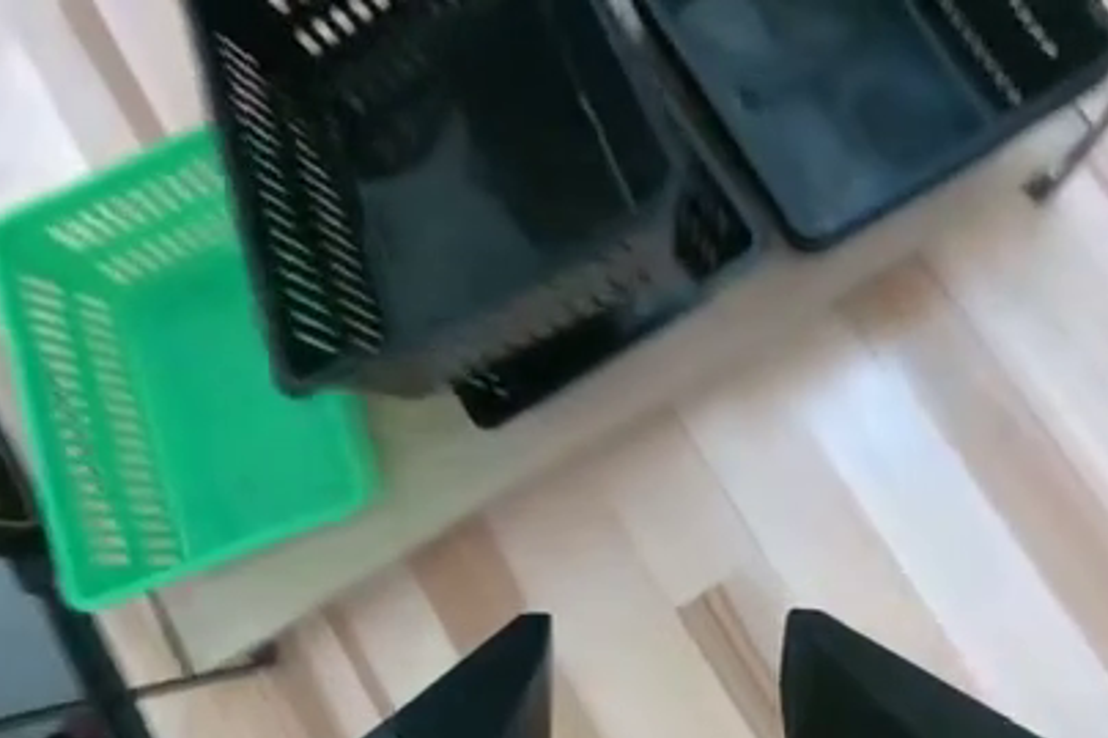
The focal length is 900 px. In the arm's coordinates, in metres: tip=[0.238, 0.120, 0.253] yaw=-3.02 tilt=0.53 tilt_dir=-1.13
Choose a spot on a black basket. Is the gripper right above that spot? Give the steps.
Black basket: pixel (451, 160)
Going straight down, the gripper lands at: (718, 633)
Gap right in the image ≈ -0.107 m
Gap up in the image ≈ 0.197 m
Image right, in the arm's axes = (cos(yaw), sin(yaw)) = (cos(-3.02), sin(-3.02)) = (-0.993, -0.121)
Image up, in the arm's axes = (-sin(yaw), cos(yaw)) = (0.121, -0.993)
Move = gap right * image right + gap up * image up = -0.107 * (-0.993, -0.121) + 0.197 * (0.121, -0.993) = (0.130, -0.183) m
New position = tip + move = (0.238, 0.120) + (0.130, -0.183) = (0.368, -0.063) m
Length of the move = sqrt(0.130^2 + (-0.183)^2) = 0.224 m
Lined up (within 0.02 m)? 0.224 >= 0.02, so no
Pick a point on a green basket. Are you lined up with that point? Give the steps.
Green basket: pixel (196, 467)
Going straight down, the gripper lands at: (718, 633)
Gap right in the image ≈ -0.222 m
Gap up in the image ≈ 0.069 m
Image right, in the arm's axes = (cos(yaw), sin(yaw)) = (cos(-3.02), sin(-3.02)) = (-0.993, -0.121)
Image up, in the arm's axes = (-sin(yaw), cos(yaw)) = (0.121, -0.993)
Move = gap right * image right + gap up * image up = -0.222 * (-0.993, -0.121) + 0.069 * (0.121, -0.993) = (0.229, -0.042) m
New position = tip + move = (0.238, 0.120) + (0.229, -0.042) = (0.467, 0.078) m
Length of the move = sqrt(0.229^2 + (-0.042)^2) = 0.233 m
Lined up (within 0.02 m)? 0.233 >= 0.02, so no
